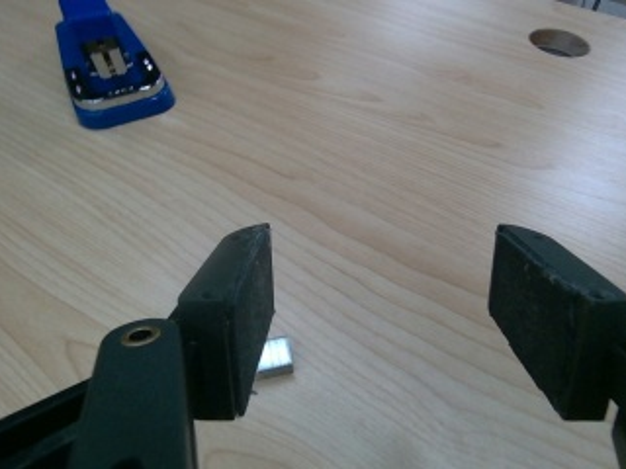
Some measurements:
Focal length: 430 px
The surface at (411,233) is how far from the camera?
About 20.9cm
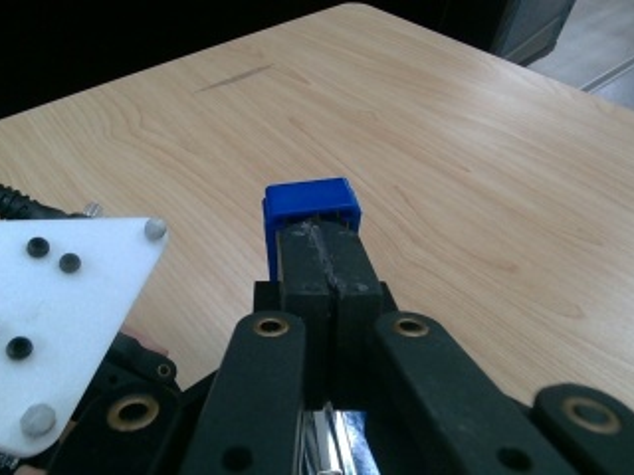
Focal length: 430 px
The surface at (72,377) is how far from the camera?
About 7.6cm
